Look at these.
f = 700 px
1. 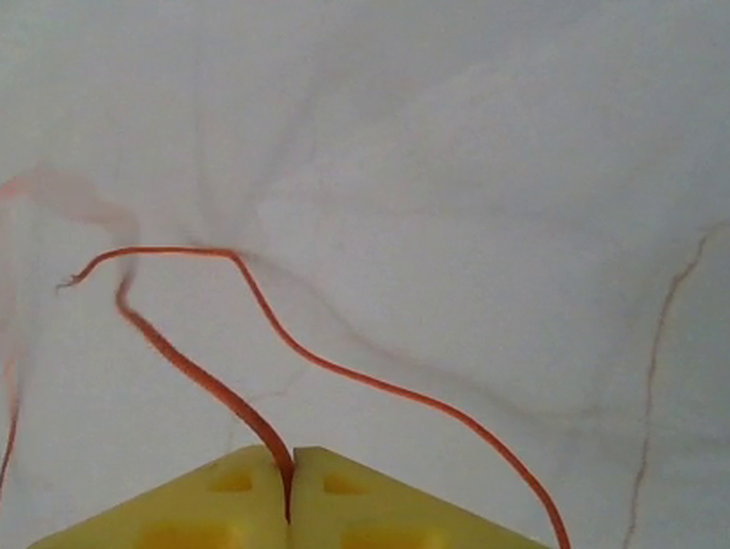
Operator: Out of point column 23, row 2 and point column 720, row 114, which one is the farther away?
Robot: Point column 23, row 2
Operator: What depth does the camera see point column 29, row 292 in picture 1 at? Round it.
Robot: 10 inches
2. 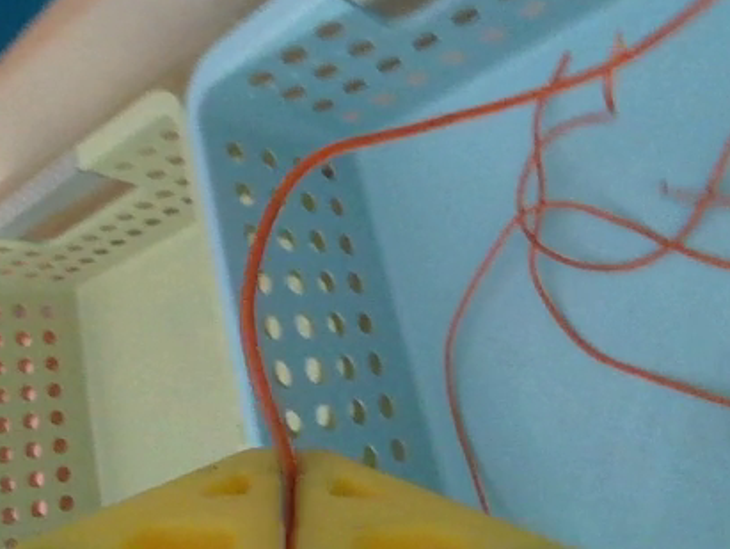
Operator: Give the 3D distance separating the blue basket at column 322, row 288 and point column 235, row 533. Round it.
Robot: 7 inches
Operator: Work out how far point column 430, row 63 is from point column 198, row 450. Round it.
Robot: 8 inches
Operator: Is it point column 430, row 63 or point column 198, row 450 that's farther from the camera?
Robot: Point column 198, row 450
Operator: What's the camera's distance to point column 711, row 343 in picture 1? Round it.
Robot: 5 inches
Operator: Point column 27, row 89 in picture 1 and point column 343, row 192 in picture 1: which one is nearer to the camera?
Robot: Point column 343, row 192 in picture 1
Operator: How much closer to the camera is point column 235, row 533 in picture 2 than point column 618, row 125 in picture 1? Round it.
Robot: 2 inches
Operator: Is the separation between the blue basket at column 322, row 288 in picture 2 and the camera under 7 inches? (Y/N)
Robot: N
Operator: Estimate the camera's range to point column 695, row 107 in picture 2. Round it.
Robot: 8 inches
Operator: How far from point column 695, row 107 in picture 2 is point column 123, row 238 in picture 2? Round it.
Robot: 10 inches
